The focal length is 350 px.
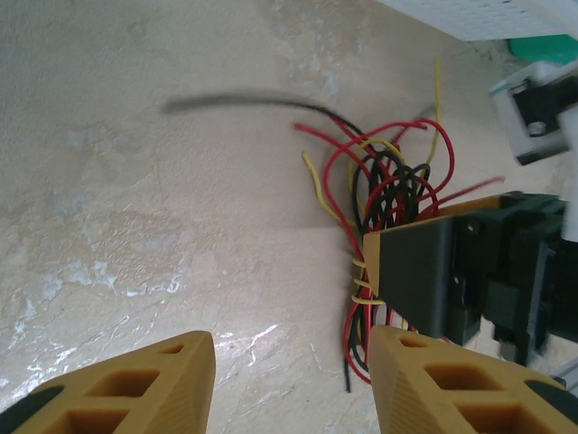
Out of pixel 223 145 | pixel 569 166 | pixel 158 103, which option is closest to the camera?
pixel 158 103

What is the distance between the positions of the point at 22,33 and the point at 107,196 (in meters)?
0.075

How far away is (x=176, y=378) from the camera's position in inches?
2.64

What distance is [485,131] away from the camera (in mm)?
352

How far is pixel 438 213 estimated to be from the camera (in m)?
0.231

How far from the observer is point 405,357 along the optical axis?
7.3 cm

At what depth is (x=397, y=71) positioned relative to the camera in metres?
0.276

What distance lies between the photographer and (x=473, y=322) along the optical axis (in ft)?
0.517

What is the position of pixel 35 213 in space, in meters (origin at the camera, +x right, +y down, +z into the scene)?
(-0.109, 0.000, 0.152)

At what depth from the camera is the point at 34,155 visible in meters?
0.151

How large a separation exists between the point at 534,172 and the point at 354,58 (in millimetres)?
305

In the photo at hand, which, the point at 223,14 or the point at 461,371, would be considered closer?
the point at 461,371

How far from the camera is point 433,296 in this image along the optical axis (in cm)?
15.9

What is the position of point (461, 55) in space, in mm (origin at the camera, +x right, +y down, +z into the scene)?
(163, -147, 322)

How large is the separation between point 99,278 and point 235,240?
7.3 centimetres

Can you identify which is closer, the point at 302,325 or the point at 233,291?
the point at 233,291

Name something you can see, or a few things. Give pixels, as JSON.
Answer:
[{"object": "cables", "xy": [388, 181]}]

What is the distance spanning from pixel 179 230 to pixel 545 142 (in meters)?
0.175
